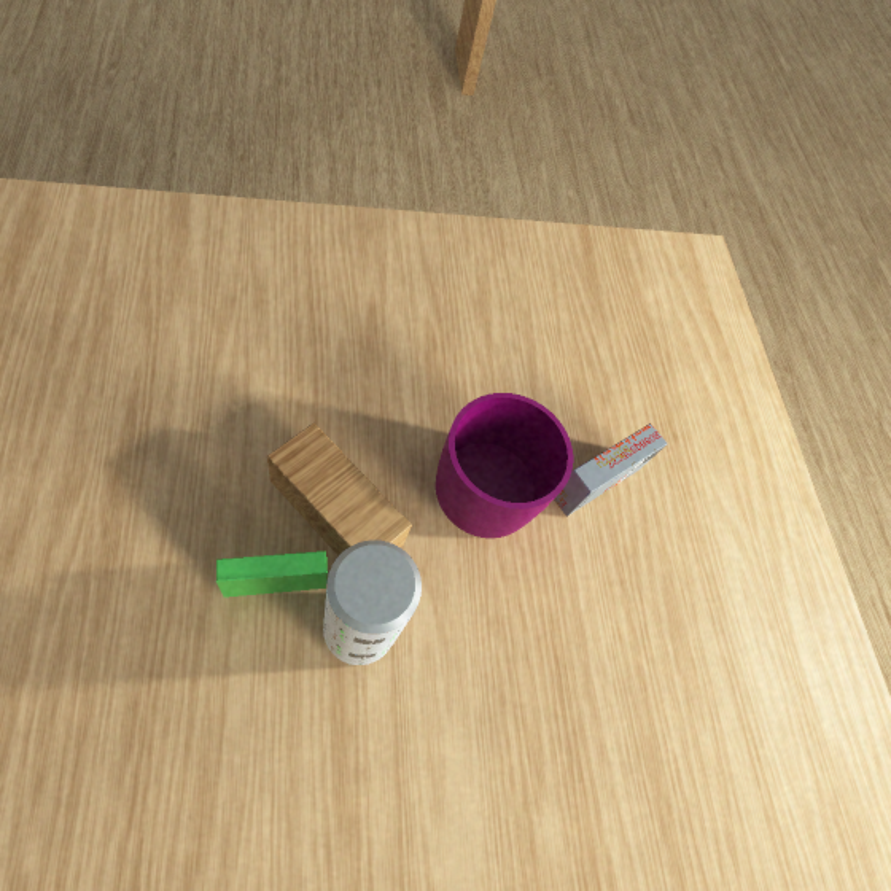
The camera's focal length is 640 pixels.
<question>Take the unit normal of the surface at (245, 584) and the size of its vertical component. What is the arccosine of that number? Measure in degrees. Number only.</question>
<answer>88</answer>
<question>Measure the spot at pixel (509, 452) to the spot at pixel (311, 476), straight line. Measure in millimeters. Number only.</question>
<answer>179</answer>
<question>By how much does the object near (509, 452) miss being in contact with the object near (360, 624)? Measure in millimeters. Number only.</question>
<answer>82</answer>
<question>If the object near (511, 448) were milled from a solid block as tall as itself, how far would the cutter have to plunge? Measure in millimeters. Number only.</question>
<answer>73</answer>
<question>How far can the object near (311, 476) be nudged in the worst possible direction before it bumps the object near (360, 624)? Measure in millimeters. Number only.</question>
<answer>8</answer>
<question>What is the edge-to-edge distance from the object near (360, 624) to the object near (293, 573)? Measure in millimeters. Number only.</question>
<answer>13</answer>
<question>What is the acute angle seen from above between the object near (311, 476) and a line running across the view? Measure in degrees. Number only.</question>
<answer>45</answer>
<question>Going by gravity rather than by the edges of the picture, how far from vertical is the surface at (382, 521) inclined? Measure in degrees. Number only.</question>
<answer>90</answer>
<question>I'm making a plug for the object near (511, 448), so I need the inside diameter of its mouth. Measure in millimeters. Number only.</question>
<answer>87</answer>
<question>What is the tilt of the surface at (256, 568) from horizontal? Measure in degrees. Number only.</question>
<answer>2</answer>
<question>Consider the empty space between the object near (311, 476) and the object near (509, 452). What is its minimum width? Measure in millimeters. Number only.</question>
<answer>40</answer>
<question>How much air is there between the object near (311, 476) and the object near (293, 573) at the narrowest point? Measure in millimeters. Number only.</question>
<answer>14</answer>
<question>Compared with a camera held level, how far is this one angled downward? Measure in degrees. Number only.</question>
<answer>62</answer>
